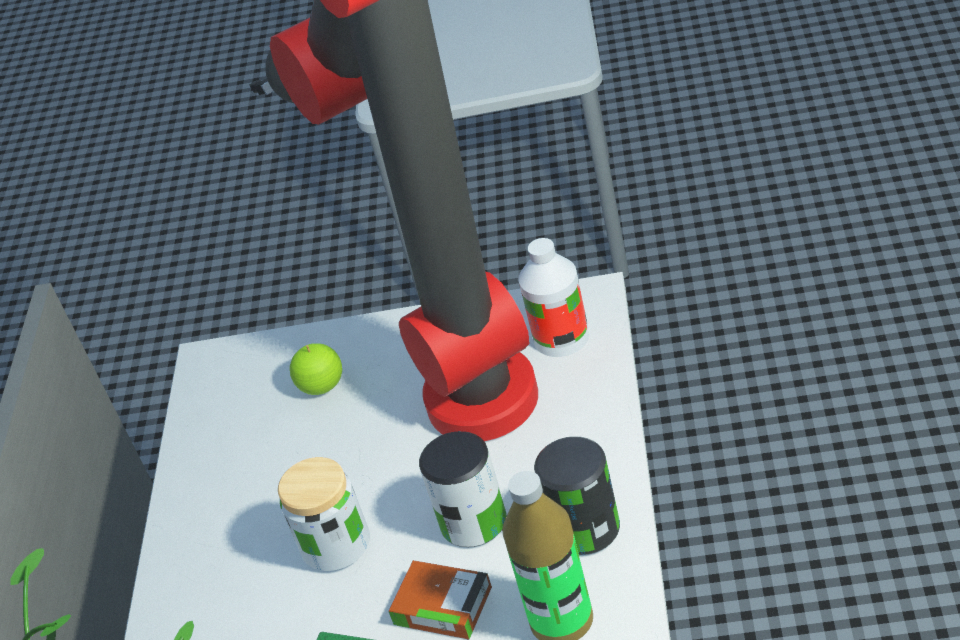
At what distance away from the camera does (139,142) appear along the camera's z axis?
12.174ft

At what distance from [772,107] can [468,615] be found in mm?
1985

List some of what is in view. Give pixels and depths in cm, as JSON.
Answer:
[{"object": "bottle", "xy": [553, 301], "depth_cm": 180.9}]

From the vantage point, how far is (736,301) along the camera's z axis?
9.511 ft

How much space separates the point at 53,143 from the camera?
378.5 centimetres

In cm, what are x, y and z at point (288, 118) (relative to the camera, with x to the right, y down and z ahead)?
(-44.6, -46.9, 365.7)

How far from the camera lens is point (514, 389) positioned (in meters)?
1.79

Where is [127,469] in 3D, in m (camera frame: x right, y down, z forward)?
(-0.479, 0.203, 2.133)

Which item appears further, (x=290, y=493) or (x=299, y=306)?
(x=299, y=306)

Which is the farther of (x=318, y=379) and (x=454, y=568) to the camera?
(x=318, y=379)

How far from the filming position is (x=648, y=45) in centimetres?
357.8

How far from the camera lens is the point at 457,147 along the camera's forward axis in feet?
5.12

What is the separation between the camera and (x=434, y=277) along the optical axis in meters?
1.65

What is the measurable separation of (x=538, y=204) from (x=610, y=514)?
1.67 m

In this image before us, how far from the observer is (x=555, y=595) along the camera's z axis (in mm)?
1511

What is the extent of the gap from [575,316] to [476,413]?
0.17 metres

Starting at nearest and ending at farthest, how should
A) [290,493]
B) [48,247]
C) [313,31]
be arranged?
[313,31], [290,493], [48,247]

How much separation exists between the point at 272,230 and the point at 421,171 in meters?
1.85
